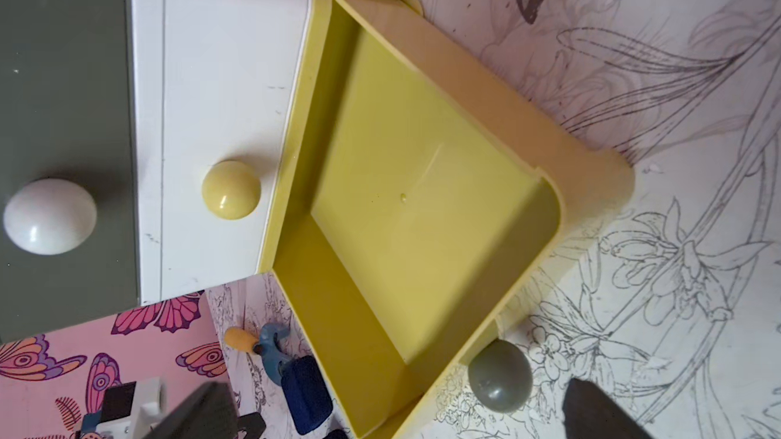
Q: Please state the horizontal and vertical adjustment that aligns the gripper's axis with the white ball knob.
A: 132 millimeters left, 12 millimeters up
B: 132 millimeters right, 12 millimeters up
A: A: 132 millimeters left, 12 millimeters up
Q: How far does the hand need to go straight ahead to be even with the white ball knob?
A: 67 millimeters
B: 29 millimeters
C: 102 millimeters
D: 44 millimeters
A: A: 67 millimeters
